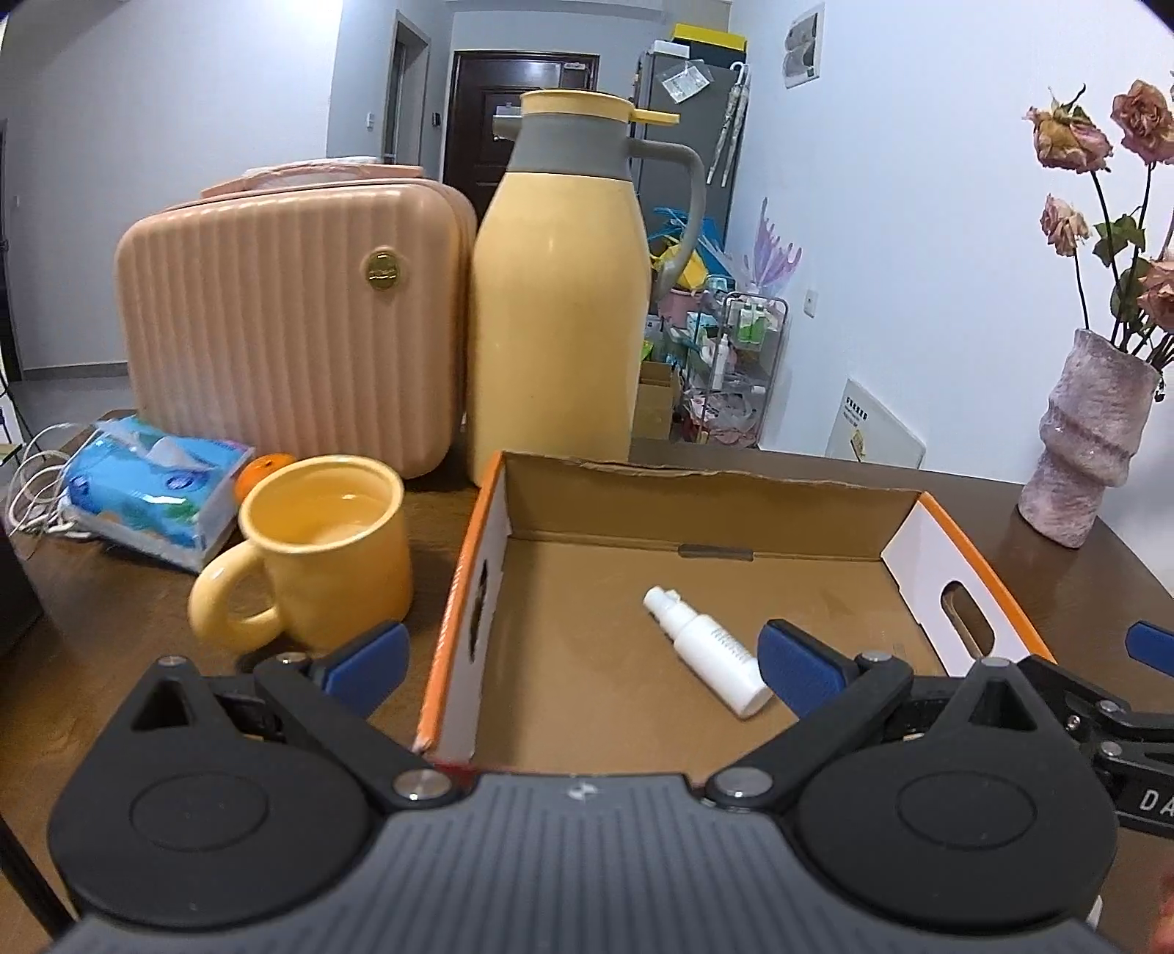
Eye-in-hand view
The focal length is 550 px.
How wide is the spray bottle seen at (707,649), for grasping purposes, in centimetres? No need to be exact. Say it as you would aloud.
Three centimetres.
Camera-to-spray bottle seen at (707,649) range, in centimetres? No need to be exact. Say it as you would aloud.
Twenty-eight centimetres.
